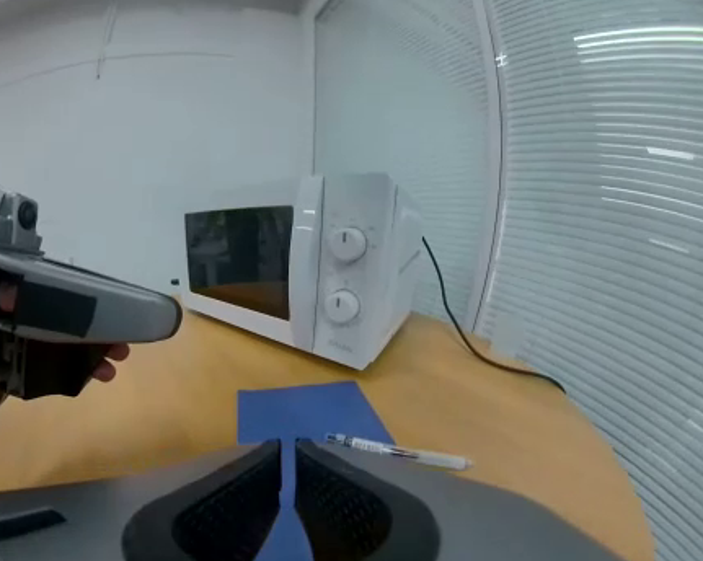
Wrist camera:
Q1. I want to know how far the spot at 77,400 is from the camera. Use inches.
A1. ~6.0 inches

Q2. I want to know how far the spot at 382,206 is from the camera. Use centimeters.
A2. ~27.2 centimeters

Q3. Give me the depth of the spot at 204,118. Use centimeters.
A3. ~122.1 centimeters

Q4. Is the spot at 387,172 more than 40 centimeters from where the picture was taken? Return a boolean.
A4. true

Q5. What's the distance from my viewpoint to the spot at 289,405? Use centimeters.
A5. ~24.6 centimeters

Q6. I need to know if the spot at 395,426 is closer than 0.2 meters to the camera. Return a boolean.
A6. false

